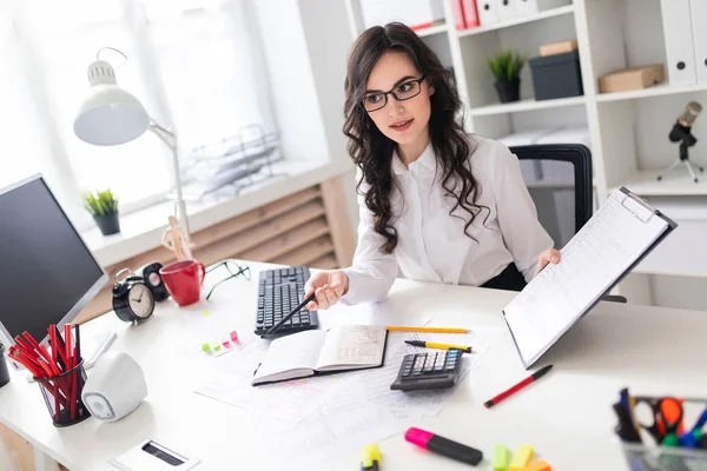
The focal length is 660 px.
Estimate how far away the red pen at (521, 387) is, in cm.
100.9
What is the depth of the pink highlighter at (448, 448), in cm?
89.1
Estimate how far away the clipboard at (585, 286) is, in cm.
101.0
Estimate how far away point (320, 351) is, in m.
1.229
